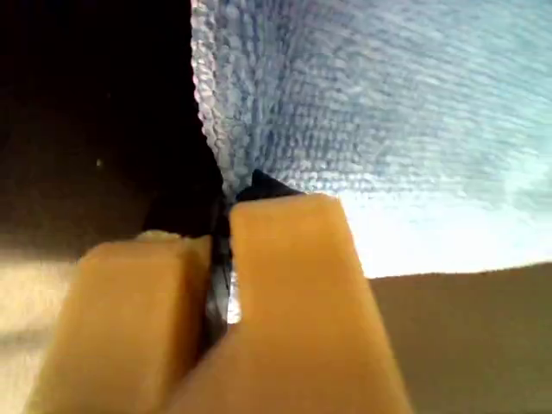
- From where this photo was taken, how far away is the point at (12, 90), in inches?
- 5.6 inches
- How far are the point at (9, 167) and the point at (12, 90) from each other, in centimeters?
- 2.6 centimeters
